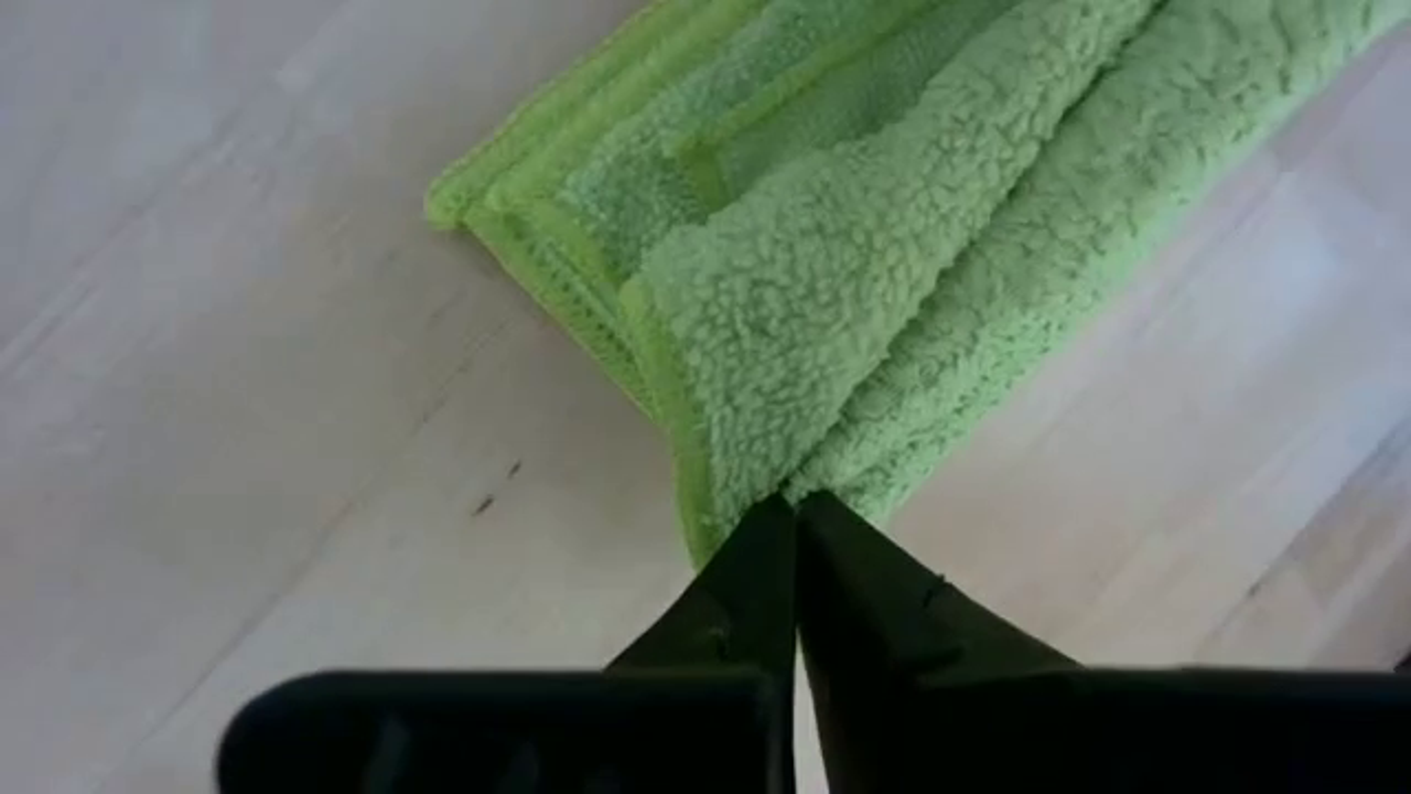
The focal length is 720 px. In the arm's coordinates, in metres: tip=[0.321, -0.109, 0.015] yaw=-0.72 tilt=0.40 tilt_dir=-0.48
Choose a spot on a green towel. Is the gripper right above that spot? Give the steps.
Green towel: pixel (825, 197)
Spot straight below the gripper: (738, 496)
Offset right in the picture ≈ 0.007 m
Offset up in the picture ≈ 0.050 m
Picture right, in the arm's axes = (cos(yaw), sin(yaw)) = (cos(-0.72), sin(-0.72)) = (0.752, -0.659)
Picture up, in the arm's axes = (-sin(yaw), cos(yaw)) = (0.659, 0.752)
Move = offset right * picture right + offset up * picture up = 0.007 * (0.752, -0.659) + 0.050 * (0.659, 0.752) = (0.038, 0.033) m
Goal = tip + move = (0.321, -0.109) + (0.038, 0.033) = (0.359, -0.076) m
Length of the move = sqrt(0.038^2 + 0.033^2) = 0.050 m
Lined up (within 0.02 m)? 0.050 >= 0.02, so no
